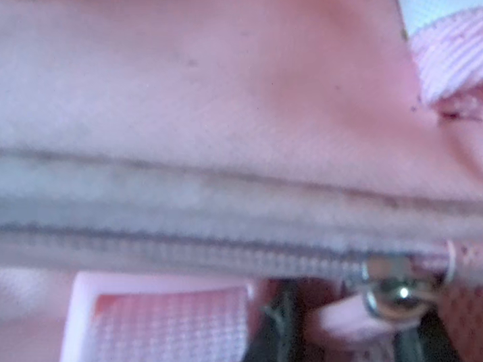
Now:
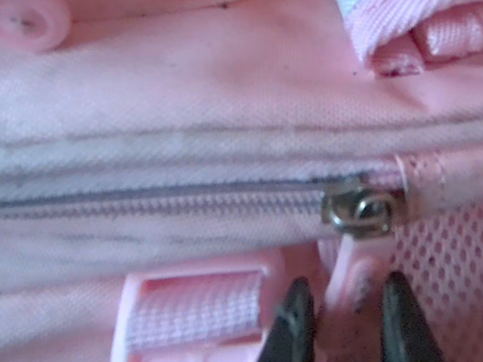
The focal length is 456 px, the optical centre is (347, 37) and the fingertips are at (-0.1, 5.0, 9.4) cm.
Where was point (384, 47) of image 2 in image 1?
[462, 92]
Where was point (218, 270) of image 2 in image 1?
[193, 288]
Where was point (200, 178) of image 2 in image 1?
[209, 231]
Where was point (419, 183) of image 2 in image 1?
[466, 271]
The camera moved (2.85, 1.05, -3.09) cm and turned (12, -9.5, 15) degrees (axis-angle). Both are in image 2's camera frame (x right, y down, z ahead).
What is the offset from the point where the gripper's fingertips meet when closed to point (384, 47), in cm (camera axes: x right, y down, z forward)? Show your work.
Same point in image 1: (462, 92)
Lens distortion: small
Without the rotation = (462, 92) rotated by (-12, 9.5, -15) degrees = (578, 152)
Parallax in x = 578 − 384 = 194 px
Pixels from centre = 578 − 347 = 231 px
Depth = (focal length × move right − pixels from centre × move ahead) ÷ parallax = (456 × 2.85 − 231 × (-3.09)) ÷ 194 = (1299.6 − (-713.79)) ÷ 194 = 2013.39 ÷ 194 = 10.4 cm
Right of the camera = (x − centre x) × depth ÷ focal length = (384 − 347) × 10.4 ÷ 456 = 0.8 cm
Down from the camera = (y − centre y) × depth ÷ focal length = (47 − 37) × 10.4 ÷ 456 = 0.2 cm
Offset = (right, down, depth) − fingertips = (0.8, 0.2, 10.4) − (-0.1, 5.0, 9.4) = (0.9, -4.8, 1.0) cm
If I closed now, would that point be between the fingertips? no
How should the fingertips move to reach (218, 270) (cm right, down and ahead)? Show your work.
Same point in image 1: (193, 288)
Lens distortion: small
Without the rotation = (193, 288) rotated by (-12, 9.5, -15) degrees = (346, 446)
Parallax in y = 446 − 270 = 176 px
Pixels from centre = 446 − 37 = 409 px
Depth = (focal length × move down − pixels from centre × move ahead) ÷ parallax = (456 × 1.05 − 409 × (-3.09)) ÷ 176 = (478.8 − (-1263.81)) ÷ 176 = 1742.61 ÷ 176 = 9.9 cm
Right of the camera ≈ -2.8 cm
Down from the camera ≈ 4.7 cm
Offset = (right, down, depth) − fingertips = (-2.8, 4.7, 9.9) − (-0.1, 5.0, 9.4) = (-2.7, -0.3, 0.5) cm
If I closed now, would that point be between the fingertips? maybe
